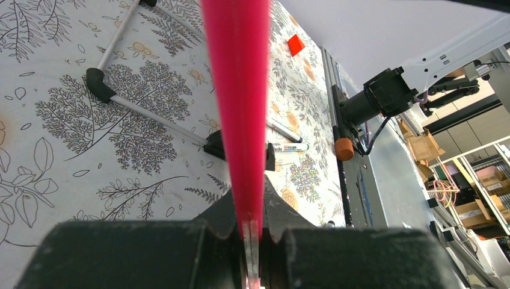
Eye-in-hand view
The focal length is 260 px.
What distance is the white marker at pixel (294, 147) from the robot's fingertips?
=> 7.9 in.
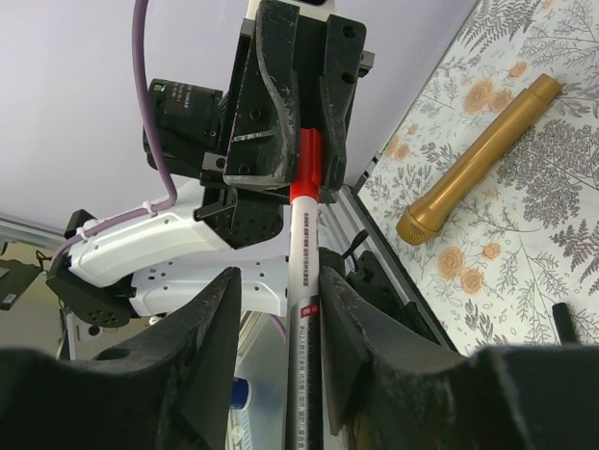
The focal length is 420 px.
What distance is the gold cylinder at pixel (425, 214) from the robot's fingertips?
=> 15.6 in.
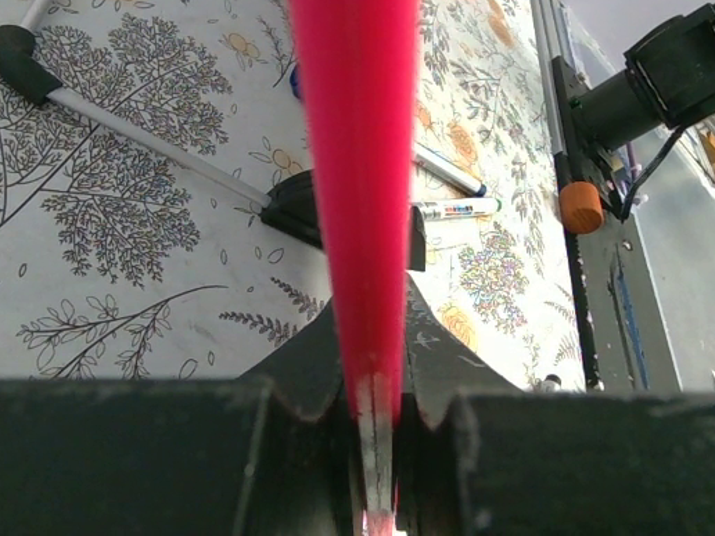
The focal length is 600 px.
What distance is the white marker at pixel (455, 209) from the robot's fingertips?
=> 6.9 in.
